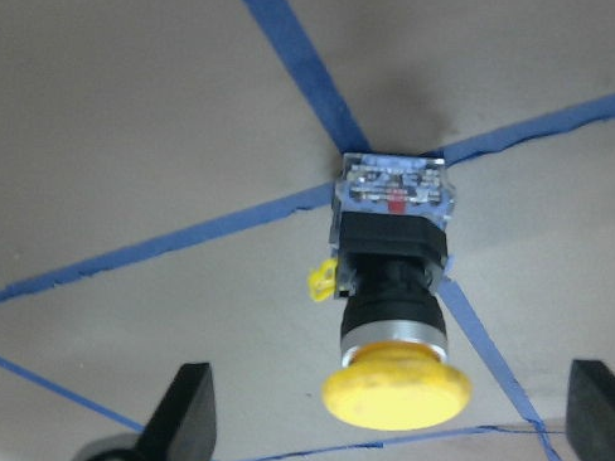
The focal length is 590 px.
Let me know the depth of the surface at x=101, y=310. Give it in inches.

The surface at x=101, y=310 has a depth from the camera of 11.0 in.

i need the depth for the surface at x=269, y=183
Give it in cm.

Relative to the camera, the surface at x=269, y=183 sits at a depth of 20.3 cm.

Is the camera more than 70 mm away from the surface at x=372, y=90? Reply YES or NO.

YES.

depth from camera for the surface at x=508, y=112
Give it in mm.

The distance from the camera to the surface at x=508, y=112 is 170 mm.

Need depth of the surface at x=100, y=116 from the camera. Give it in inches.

From the viewpoint of this photo, the surface at x=100, y=116 is 7.3 in away.

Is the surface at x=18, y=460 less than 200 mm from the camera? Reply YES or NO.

NO.

